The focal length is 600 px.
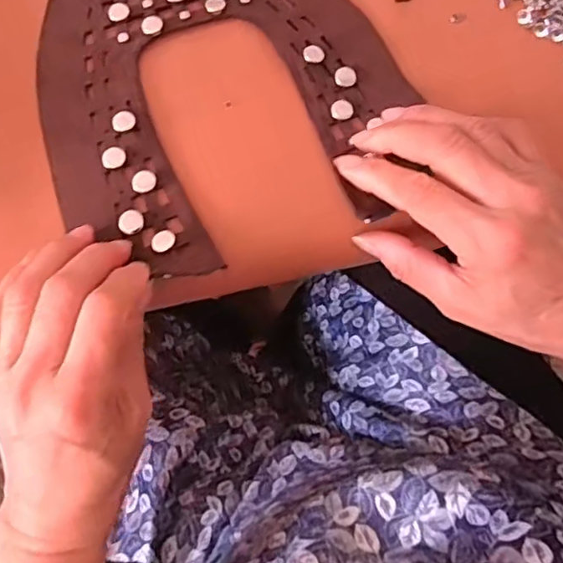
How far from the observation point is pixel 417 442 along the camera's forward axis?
43.4cm

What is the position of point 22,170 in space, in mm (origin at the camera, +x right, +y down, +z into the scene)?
(-134, -57, 291)

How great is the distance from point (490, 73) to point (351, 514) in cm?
24.7

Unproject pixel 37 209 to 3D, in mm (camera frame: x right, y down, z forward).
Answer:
(-123, -36, 287)

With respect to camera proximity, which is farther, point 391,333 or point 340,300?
point 340,300

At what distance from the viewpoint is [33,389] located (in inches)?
9.28

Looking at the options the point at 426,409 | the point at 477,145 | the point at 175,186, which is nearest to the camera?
the point at 477,145

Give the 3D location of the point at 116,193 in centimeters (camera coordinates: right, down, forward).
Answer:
(-8.4, -4.5, 29.3)

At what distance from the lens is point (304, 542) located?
292 mm

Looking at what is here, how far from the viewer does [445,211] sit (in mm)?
267

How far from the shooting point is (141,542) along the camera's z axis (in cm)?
39.2

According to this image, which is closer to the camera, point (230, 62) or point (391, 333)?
point (230, 62)

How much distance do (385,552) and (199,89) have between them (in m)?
0.246

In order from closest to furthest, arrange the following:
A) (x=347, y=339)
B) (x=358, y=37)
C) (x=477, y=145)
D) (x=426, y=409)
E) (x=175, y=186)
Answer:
(x=477, y=145)
(x=175, y=186)
(x=358, y=37)
(x=426, y=409)
(x=347, y=339)

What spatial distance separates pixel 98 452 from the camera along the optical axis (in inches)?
9.59

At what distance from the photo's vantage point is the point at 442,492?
30.1cm

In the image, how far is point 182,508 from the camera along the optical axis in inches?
16.30

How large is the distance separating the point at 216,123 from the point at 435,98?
12.3 cm

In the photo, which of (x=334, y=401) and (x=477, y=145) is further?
(x=334, y=401)

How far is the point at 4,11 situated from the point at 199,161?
0.150m

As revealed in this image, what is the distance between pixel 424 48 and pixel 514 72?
0.054 meters

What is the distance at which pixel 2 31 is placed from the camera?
0.311m

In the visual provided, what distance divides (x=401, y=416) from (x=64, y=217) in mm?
283
